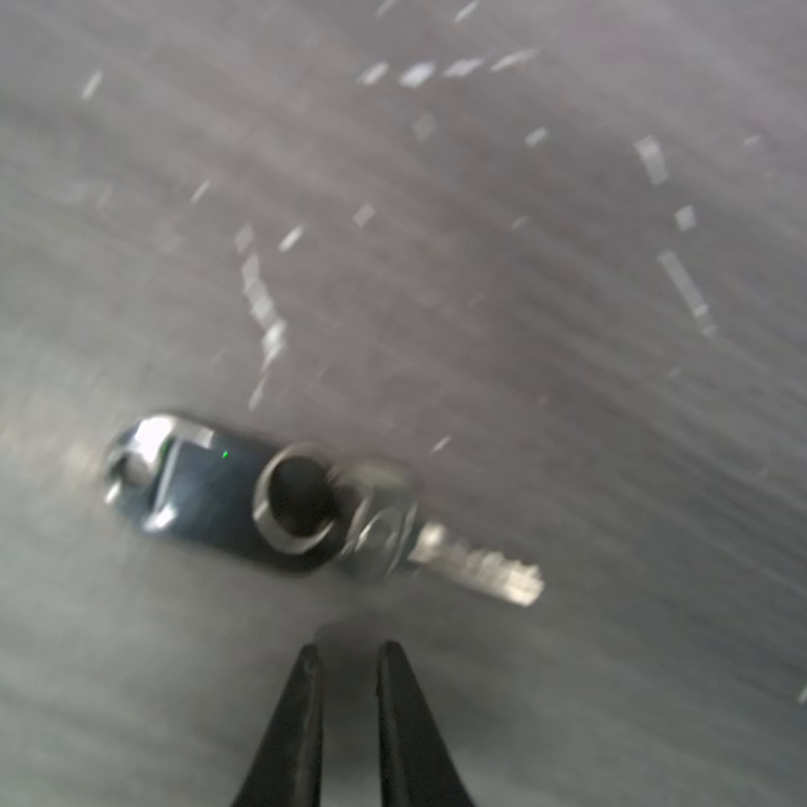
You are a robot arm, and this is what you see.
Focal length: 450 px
Whats the length of the black fob
[cm] Number only.
Answer:
4.9
Is the black fob's width under 1 cm? Return a boolean.
Answer:
False
